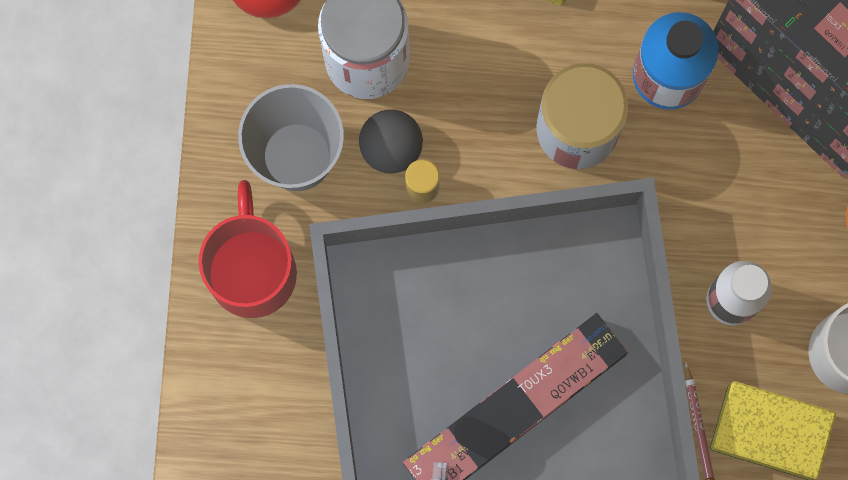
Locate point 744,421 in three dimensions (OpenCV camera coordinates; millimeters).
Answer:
(278, 157, 2111)

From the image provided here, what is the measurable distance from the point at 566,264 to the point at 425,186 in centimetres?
15.0

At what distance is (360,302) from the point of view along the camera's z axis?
2159 mm

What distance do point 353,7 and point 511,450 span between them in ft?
1.360

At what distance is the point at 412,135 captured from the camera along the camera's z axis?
83.97 inches

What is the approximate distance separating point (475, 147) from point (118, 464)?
0.920 m

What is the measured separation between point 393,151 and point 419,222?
2.79 inches

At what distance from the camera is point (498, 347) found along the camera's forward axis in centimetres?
215.2

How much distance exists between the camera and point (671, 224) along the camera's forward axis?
2.171m

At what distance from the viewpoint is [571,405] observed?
214.5 cm

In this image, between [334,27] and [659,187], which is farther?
[659,187]

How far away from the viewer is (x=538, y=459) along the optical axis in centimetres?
213.8

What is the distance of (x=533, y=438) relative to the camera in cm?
214.1

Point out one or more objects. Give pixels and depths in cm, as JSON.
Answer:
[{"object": "ball", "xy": [390, 141], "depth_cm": 212.5}, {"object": "sponge", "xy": [773, 431], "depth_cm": 211.0}]

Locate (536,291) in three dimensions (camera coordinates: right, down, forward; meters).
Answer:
(0.100, 0.046, 2.160)

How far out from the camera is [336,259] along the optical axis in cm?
216.4
